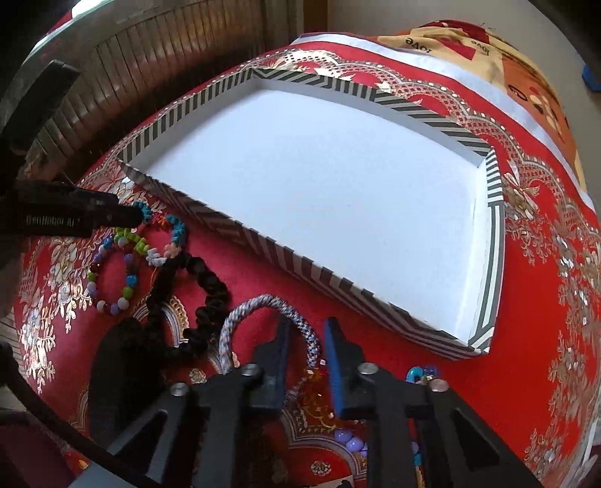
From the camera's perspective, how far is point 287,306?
0.124 m

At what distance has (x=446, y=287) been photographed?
0.138m

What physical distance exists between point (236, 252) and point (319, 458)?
5.55 inches

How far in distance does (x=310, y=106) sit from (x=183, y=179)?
0.566ft

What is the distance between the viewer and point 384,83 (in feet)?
0.805

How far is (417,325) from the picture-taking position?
98 millimetres

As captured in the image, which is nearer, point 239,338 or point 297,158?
point 239,338

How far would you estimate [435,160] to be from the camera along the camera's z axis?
192mm

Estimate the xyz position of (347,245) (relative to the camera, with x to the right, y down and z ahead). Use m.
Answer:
(0.030, -0.014, 0.152)

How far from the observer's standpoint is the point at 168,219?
0.521 ft

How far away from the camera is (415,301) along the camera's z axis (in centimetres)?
13.5

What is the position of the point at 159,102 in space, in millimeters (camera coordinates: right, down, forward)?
(-320, -367, 345)

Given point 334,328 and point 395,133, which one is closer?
point 334,328

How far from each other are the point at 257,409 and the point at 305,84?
12.91 inches

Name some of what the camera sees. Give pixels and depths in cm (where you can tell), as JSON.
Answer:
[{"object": "blue-white braided ring", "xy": [263, 304]}, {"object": "black scrunchie", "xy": [210, 289], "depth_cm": 13.3}, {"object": "round-bead bracelet", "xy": [114, 307]}, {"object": "wooden slatted wall", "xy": [169, 49]}, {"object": "patterned cushion", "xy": [526, 71]}, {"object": "dark scrunchie", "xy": [124, 360], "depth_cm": 8.3}]

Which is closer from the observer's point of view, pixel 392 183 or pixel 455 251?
pixel 455 251

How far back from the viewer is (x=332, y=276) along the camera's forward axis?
0.104 m

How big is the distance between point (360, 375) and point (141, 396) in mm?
108
